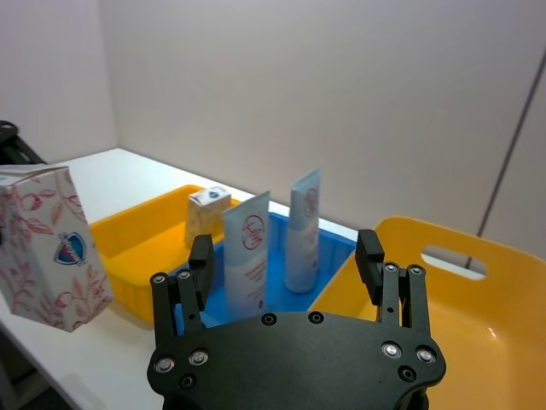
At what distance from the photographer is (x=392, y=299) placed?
0.142 meters

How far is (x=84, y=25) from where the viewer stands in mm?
813

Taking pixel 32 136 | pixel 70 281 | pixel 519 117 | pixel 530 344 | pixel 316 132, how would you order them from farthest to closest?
1. pixel 32 136
2. pixel 316 132
3. pixel 519 117
4. pixel 530 344
5. pixel 70 281

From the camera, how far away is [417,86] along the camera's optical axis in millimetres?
504

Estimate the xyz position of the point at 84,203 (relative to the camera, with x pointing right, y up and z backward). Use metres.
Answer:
(-0.391, -0.001, -0.682)

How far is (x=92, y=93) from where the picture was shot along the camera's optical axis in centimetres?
88.4

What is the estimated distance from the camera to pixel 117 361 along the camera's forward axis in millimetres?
371

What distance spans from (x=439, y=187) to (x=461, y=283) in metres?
0.196

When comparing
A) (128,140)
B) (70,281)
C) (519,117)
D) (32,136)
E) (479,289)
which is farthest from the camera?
(128,140)

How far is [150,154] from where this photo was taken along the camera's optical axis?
922 millimetres

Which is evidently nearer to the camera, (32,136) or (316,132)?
(316,132)

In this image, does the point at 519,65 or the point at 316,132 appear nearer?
the point at 519,65

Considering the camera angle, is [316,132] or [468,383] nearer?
[468,383]

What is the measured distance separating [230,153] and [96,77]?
1.465 ft

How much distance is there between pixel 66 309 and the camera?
20.9 centimetres

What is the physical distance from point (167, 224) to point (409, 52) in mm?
475

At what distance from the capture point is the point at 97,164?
869 millimetres

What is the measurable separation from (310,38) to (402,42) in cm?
15.3

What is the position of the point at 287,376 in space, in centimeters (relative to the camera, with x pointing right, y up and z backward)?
(0.4, -5.1, -9.8)

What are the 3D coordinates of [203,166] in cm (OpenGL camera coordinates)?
(-17.5, 9.1, -82.4)

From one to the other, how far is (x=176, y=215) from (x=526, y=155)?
0.547 m

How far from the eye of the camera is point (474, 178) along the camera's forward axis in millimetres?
506

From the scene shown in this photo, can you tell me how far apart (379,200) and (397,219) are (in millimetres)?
197
